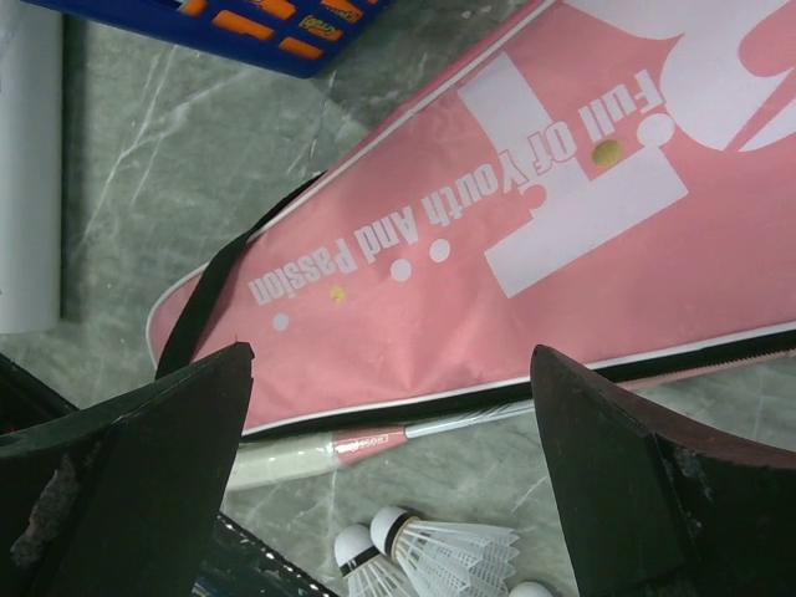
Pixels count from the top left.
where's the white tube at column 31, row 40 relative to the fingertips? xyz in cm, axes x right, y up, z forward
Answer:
-25.7, 19.7, 18.9
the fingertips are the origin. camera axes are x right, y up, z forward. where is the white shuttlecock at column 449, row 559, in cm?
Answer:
2.6, -11.2, 9.2
